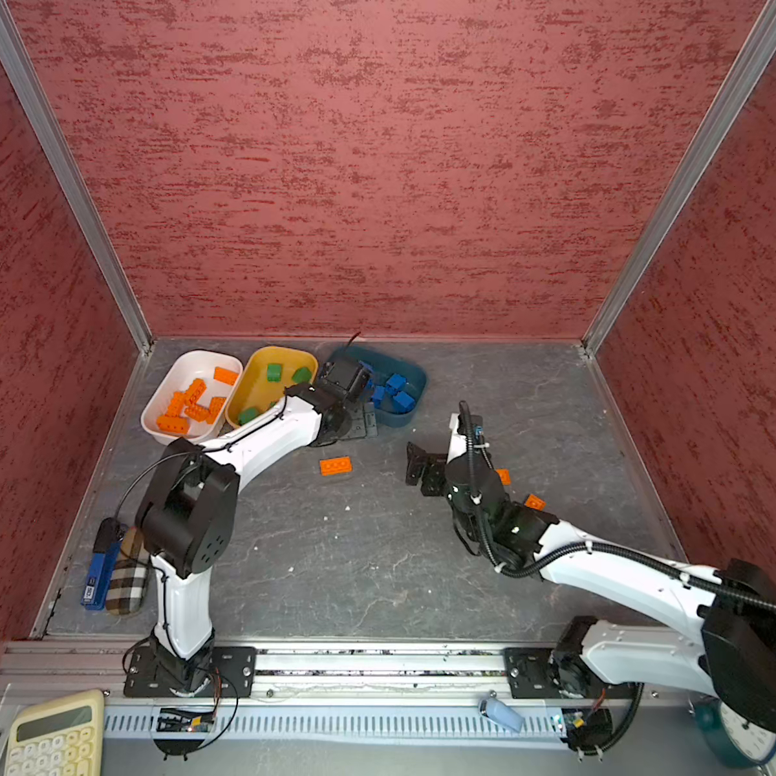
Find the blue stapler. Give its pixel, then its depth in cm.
(101, 568), 82.7 cm
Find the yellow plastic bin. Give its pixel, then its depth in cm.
(264, 374), 116.2 cm
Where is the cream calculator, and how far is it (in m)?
(61, 735), 0.690 m
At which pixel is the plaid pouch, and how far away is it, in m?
(128, 590), 0.803 m
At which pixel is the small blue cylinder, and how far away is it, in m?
(493, 707), 0.694 m
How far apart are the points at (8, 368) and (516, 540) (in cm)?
83.2
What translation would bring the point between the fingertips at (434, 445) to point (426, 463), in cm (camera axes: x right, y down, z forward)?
-3.0, 1.9, -8.7
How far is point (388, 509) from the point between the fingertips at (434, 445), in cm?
19.2
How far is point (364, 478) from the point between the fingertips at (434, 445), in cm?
21.3
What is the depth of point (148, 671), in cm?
75.7
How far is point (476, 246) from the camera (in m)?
1.040
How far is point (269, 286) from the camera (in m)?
1.140
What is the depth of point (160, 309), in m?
1.201
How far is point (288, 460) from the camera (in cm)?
101.5
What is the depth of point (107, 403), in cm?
110.7
